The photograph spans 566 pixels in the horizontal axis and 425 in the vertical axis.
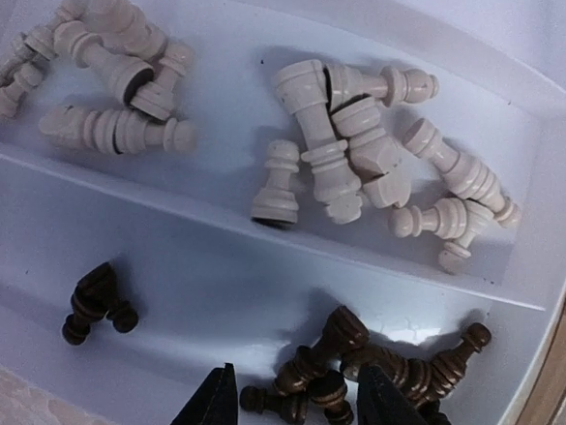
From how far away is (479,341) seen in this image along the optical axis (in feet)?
0.40

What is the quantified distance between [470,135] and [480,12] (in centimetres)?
5.9

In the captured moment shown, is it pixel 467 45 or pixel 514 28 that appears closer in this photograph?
pixel 467 45

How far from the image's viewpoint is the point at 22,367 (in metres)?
0.10

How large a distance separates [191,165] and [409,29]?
93 mm

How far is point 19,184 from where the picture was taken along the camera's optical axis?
0.394 ft

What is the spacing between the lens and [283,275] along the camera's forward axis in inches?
4.97

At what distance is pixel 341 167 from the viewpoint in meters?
0.11

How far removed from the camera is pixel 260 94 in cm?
11.8

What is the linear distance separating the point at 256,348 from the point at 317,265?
0.04 meters

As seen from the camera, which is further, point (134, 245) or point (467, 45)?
point (134, 245)

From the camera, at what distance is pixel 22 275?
0.12 metres

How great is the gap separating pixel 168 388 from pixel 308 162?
0.10 m

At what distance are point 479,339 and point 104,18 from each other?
17.8cm

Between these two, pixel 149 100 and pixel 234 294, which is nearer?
pixel 149 100

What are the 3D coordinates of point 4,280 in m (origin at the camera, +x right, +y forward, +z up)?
(-0.135, 0.124, -0.032)

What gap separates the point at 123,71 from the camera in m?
0.10

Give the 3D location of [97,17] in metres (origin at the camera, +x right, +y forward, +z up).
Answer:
(-0.054, 0.077, 0.056)

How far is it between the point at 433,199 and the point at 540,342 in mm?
70

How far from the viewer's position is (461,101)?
0.12 metres

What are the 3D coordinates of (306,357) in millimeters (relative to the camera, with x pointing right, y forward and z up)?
(9, 121, -55)
